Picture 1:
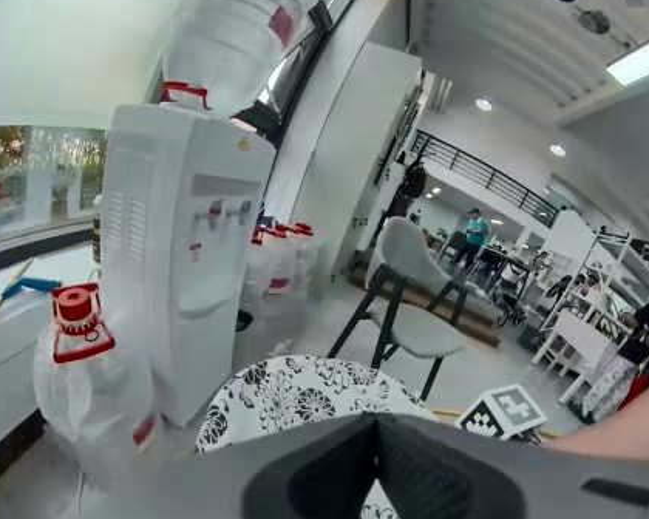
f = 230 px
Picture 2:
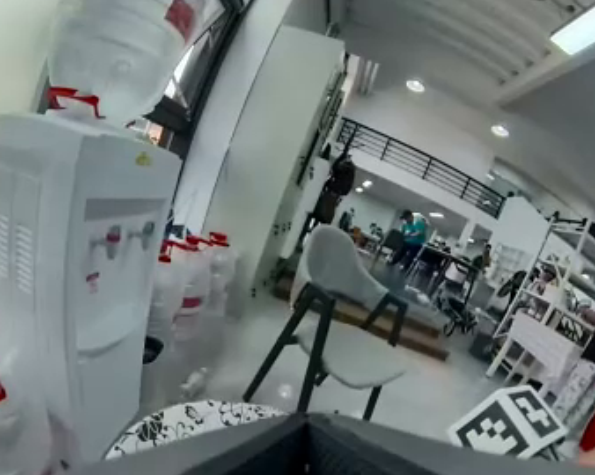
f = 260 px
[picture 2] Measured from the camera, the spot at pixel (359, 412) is 111cm away.
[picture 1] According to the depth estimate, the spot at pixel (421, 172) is 287cm from the camera.
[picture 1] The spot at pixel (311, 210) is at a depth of 162cm.
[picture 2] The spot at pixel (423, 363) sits 199cm from the camera.
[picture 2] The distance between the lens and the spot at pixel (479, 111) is 241cm.
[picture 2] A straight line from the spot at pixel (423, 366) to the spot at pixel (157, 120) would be 255cm long.
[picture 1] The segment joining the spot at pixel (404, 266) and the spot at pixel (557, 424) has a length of 192cm.
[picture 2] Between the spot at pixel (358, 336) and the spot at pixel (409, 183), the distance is 337cm.
